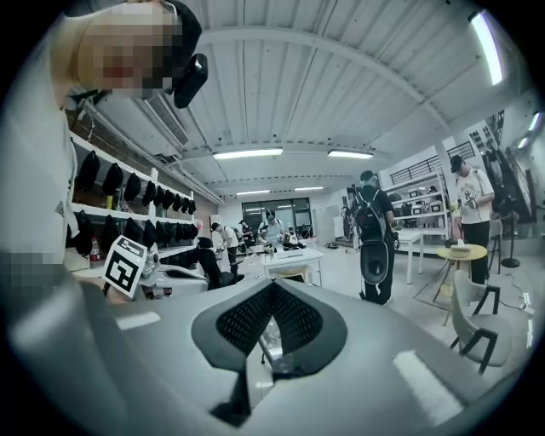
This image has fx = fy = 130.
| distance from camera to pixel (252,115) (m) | 1.58 |
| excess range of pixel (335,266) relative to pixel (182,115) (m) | 1.60 |
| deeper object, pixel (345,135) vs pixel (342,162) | pixel (342,162) |
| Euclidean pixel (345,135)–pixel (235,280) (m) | 3.28 |
